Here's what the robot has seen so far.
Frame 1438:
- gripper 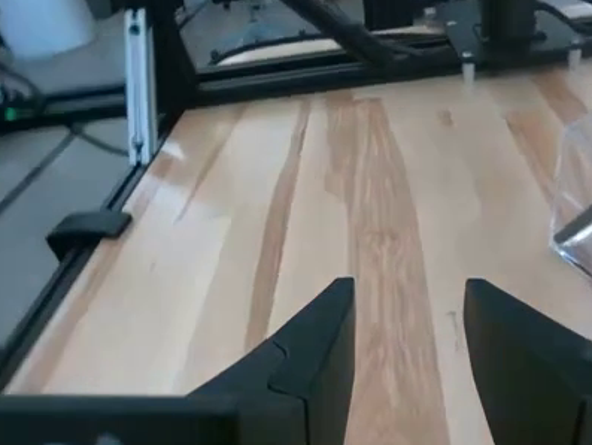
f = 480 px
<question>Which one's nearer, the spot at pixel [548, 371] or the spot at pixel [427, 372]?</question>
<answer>the spot at pixel [548, 371]</answer>
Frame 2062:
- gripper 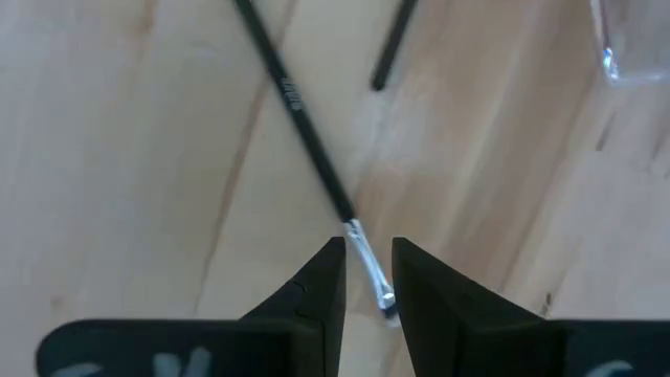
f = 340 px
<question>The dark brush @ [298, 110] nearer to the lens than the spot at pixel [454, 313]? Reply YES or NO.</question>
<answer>NO</answer>
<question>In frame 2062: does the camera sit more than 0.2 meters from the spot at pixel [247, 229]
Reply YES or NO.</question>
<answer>NO</answer>
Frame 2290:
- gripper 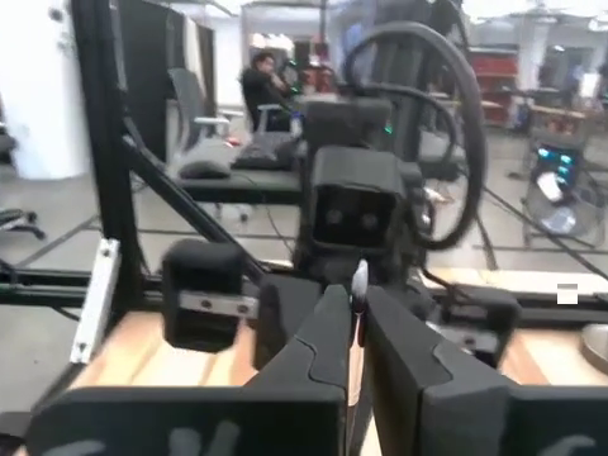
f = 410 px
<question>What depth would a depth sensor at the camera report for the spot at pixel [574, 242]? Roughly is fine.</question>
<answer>roughly 2.99 meters</answer>
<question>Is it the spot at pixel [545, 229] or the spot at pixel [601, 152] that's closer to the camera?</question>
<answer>the spot at pixel [545, 229]</answer>
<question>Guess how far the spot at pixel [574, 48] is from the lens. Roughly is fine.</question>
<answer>roughly 3.85 meters</answer>
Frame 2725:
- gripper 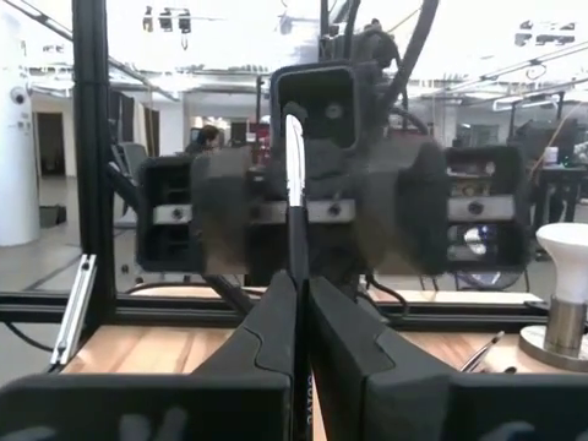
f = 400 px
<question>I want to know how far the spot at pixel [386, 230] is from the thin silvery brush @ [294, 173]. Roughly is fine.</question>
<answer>roughly 0.07 meters</answer>
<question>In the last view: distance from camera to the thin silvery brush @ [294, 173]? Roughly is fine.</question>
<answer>roughly 0.11 meters</answer>
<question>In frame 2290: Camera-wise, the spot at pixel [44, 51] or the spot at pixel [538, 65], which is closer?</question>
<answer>the spot at pixel [44, 51]</answer>
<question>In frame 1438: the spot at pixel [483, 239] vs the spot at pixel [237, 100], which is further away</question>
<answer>the spot at pixel [237, 100]</answer>
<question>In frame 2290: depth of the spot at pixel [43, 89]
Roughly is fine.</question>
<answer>roughly 3.51 meters</answer>
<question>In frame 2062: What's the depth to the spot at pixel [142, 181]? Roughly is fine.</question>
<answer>roughly 0.12 meters</answer>
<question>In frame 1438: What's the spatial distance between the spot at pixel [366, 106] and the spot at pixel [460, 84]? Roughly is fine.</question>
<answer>roughly 0.10 meters</answer>
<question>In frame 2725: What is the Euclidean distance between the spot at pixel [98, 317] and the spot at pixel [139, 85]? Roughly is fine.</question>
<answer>roughly 4.69 meters</answer>
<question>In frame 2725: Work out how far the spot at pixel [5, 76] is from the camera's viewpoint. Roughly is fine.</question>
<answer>roughly 3.38 meters</answer>
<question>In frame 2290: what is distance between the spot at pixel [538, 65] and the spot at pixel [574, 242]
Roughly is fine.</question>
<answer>roughly 2.03 meters</answer>
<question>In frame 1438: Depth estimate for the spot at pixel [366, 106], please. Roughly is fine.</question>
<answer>roughly 0.46 meters</answer>
